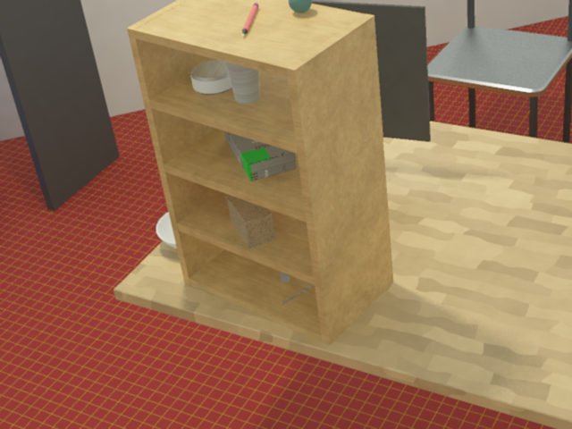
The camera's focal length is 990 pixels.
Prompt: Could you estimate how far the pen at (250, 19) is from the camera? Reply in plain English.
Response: In this image, the depth of the pen at (250, 19) is roughly 5.8 feet.

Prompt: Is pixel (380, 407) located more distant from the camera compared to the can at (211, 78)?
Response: yep

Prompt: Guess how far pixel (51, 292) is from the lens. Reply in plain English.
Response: Looking through the camera, pixel (51, 292) is about 11.3 feet away.

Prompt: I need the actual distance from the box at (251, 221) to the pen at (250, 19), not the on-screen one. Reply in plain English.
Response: A straight line from the box at (251, 221) to the pen at (250, 19) would be 1.3 feet long.

